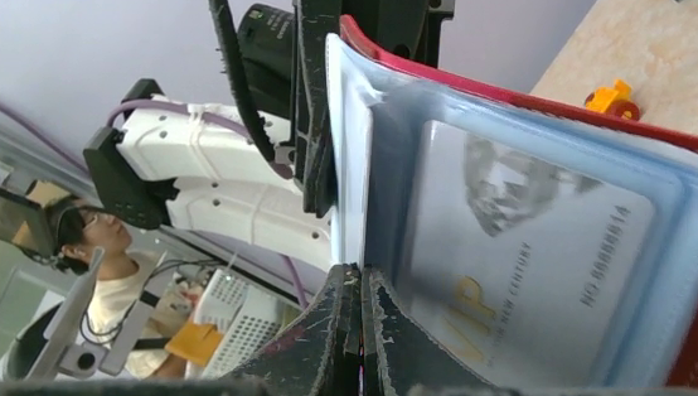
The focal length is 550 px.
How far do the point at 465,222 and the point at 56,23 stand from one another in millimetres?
792

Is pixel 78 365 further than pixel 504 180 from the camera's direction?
Yes

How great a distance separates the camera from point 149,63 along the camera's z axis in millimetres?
770

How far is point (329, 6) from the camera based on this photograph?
0.25 m

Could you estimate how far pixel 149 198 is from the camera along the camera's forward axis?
51.3cm

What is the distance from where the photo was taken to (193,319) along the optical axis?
116.7 cm

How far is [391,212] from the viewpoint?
13.6cm

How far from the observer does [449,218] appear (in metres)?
0.13

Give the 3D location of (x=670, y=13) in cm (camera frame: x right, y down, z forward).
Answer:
(32.6, -18.7, 53.2)

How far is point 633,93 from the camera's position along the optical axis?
1.711ft

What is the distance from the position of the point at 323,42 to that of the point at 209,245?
672 millimetres

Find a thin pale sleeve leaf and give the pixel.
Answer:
(347, 145)

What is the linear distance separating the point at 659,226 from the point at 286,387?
0.250 ft

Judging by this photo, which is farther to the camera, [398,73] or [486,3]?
[486,3]

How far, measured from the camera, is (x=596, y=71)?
0.60m

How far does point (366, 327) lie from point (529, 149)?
0.05m

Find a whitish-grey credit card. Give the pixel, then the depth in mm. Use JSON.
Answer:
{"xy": [528, 259], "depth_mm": 117}

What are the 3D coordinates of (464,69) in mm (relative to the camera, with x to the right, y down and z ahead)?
(167, -184, 776)

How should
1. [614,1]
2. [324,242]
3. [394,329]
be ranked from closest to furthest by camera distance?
[394,329]
[324,242]
[614,1]
